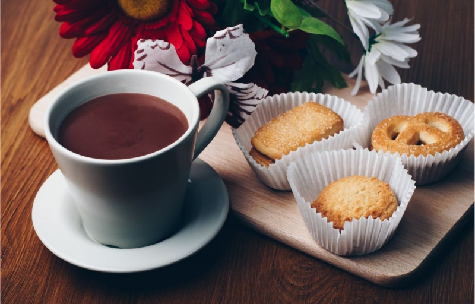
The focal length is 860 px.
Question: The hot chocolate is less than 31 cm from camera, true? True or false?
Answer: False

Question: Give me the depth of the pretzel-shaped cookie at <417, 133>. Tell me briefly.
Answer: Roughly 59.9 cm.

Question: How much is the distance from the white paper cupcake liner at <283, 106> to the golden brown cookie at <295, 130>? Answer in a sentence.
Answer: They're about 4.1 cm apart.

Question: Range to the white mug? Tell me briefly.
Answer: Maybe 49.1 cm.

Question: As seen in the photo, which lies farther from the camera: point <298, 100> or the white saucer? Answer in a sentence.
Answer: That would be point <298, 100>.

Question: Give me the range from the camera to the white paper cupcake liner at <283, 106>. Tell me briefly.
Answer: Estimated at 63.2 cm.

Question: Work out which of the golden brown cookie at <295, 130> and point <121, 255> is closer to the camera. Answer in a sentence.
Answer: It's point <121, 255>.

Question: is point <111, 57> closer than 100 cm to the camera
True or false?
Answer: True

